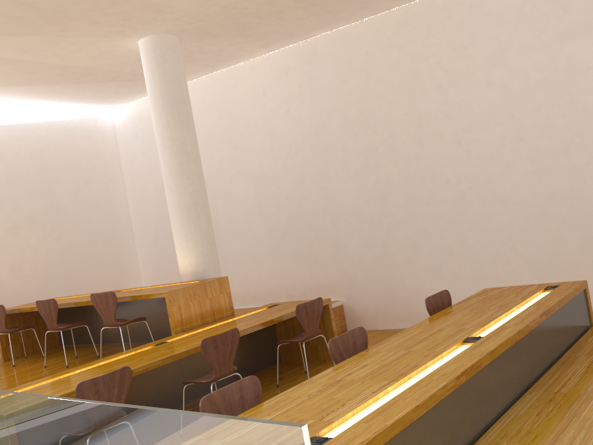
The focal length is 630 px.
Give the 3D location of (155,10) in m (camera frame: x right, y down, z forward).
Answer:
(-1.32, -1.99, 5.95)

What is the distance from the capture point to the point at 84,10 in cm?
571

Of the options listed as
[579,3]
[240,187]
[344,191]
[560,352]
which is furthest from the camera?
[240,187]

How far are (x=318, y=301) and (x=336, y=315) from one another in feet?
6.37

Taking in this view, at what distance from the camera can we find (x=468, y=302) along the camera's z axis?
446 cm

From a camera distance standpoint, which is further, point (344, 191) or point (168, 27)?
point (344, 191)

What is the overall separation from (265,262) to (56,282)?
2932mm

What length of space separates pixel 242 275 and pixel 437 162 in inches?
126

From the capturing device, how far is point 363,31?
6.96 metres

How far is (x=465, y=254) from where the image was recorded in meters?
6.53

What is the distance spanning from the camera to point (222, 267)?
8724 millimetres

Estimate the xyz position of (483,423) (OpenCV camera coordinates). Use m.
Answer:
(0.85, 0.92, 2.88)

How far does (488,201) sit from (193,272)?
10.1 feet

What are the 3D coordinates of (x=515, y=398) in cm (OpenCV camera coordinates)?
(111, 89, 321)

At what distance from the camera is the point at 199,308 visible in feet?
19.1

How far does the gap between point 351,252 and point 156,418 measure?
5120 mm

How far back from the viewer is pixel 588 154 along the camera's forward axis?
5691 millimetres

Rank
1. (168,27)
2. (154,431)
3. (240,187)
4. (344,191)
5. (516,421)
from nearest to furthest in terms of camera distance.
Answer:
(154,431), (516,421), (168,27), (344,191), (240,187)

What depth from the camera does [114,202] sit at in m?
9.64

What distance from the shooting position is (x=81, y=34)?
6241 mm

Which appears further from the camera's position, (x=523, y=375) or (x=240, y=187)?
(x=240, y=187)

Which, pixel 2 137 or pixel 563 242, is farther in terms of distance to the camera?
pixel 2 137

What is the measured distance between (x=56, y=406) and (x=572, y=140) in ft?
15.9
